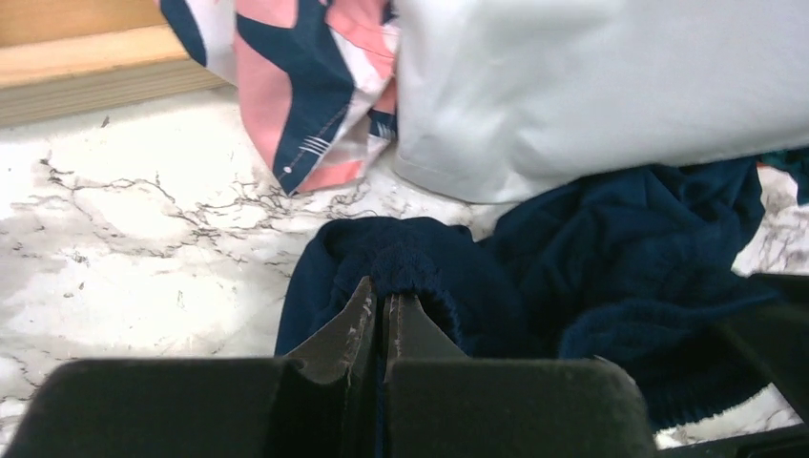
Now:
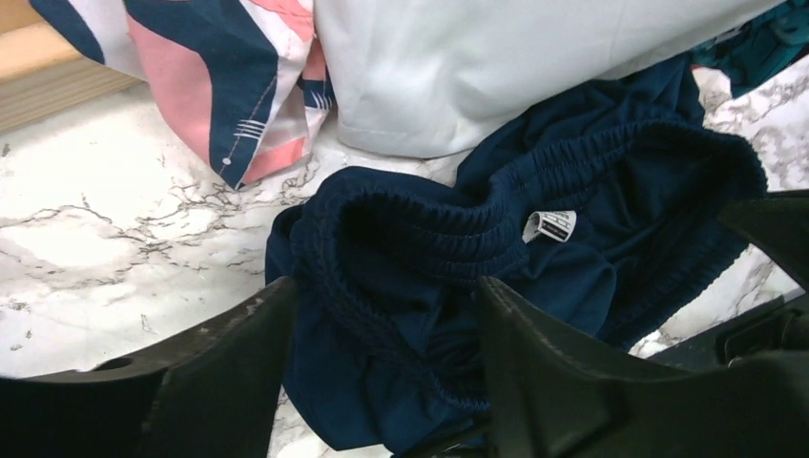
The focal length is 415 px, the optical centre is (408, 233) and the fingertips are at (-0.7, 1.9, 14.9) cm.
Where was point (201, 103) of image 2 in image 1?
[278, 115]
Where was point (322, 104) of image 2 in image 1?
[385, 134]
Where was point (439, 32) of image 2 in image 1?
[508, 90]
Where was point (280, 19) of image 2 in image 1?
[364, 56]
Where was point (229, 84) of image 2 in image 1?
[306, 103]
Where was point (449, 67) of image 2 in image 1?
[512, 123]
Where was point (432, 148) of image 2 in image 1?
[479, 194]
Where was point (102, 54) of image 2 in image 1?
[206, 59]
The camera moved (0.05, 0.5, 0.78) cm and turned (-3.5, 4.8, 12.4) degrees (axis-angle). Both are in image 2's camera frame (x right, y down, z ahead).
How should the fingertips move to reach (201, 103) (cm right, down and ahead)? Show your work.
Match in image 1: (278, 115)
Lens distortion: small
Corrected for the turn = (278, 115) rotated by (3.5, -4.8, -12.4) degrees = (210, 119)
Parallax in y = 119 − 103 = 16 px
Pixels from centre = 119 − 233 = -114 px
Depth = (focal length × move down − pixels from centre × move ahead) / parallax = (415 × 0.5 − (-114) × 0.78) / 16 = (207.5 − (-88.92)) / 16 = 296.42 / 16 = 18.5 cm
Right of the camera = (x − centre x) × depth / focal length = (201 − 408) × 18.5 / 415 = -9.2 cm
Down from the camera = (y − centre y) × depth / focal length = (103 − 233) × 18.5 / 415 = -5.8 cm
From the fingertips = (right, down, depth) − fingertips = (-9.2, -5.8, 18.5) − (-0.7, 1.9, 14.9) = (-8.5, -7.7, 3.6) cm
Is that point where the fingertips would close? no
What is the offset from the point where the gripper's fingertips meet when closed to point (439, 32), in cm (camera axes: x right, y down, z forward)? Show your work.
Match in image 1: (508, 90)
Lens distortion: small
Corrected for the turn = (508, 90) rotated by (3.5, -4.8, -12.4) degrees = (438, 49)
Parallax in y = 49 − 32 = 17 px
Pixels from centre = 49 − 233 = -184 px
Depth = (focal length × move down − pixels from centre × move ahead) / parallax = (415 × 0.5 − (-184) × 0.78) / 17 = (207.5 − (-143.52)) / 17 = 351.02 / 17 = 20.6 cm
Right of the camera = (x − centre x) × depth / focal length = (439 − 408) × 20.6 / 415 = 1.5 cm
Down from the camera = (y − centre y) × depth / focal length = (32 − 233) × 20.6 / 415 = -10.0 cm
From the fingertips = (right, down, depth) − fingertips = (1.5, -10.0, 20.6) − (-0.7, 1.9, 14.9) = (2.2, -11.9, 5.7) cm
Is that point where the fingertips would close? no
